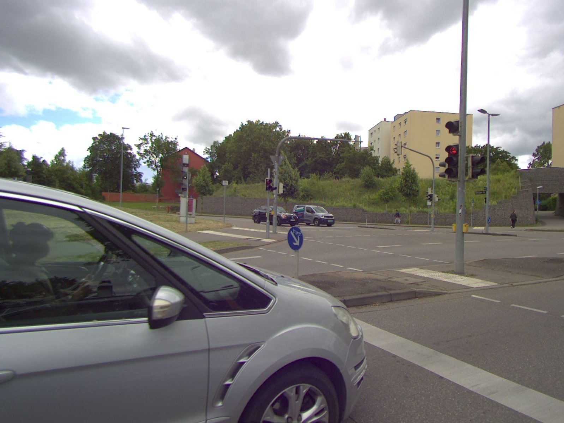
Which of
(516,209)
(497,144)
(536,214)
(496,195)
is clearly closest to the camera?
(516,209)

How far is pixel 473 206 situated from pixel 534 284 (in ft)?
118

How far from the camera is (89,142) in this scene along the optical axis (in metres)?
76.8

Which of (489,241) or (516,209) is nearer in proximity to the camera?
(489,241)

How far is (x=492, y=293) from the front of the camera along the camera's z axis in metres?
6.52

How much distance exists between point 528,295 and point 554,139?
75937 mm

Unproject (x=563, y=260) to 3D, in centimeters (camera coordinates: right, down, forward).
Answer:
(824, 138, 1010)

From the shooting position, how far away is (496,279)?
7825 millimetres

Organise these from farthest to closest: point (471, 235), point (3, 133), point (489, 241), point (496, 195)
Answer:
point (3, 133) > point (496, 195) > point (471, 235) > point (489, 241)

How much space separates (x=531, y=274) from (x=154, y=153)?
77.4m

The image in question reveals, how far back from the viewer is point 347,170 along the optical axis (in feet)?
213

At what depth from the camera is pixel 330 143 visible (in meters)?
77.7

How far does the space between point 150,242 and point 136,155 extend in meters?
82.9

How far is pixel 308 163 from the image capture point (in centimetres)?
7849

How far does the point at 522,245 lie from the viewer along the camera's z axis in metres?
15.1

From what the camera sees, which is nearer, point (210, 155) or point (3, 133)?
point (3, 133)

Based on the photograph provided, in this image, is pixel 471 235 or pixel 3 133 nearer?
pixel 471 235

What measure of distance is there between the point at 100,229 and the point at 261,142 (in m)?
69.8

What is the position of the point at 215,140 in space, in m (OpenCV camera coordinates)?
(-15.08, -15.40, 78.98)

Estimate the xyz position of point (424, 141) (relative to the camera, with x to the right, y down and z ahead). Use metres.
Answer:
(31.75, -14.85, 77.00)

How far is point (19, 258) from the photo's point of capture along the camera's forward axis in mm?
2222

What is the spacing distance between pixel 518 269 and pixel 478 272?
59.6 inches

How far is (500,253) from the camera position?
40.7ft
